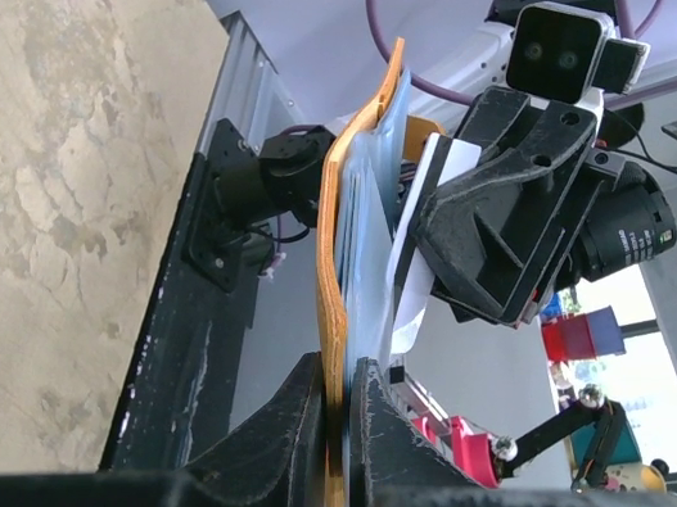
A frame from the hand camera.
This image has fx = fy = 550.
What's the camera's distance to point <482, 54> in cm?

50.6

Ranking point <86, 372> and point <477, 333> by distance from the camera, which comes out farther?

point <477, 333>

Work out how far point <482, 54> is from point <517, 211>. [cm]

32.0

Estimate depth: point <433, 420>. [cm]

100.4

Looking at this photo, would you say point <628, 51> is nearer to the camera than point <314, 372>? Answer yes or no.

No.

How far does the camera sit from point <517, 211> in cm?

23.6

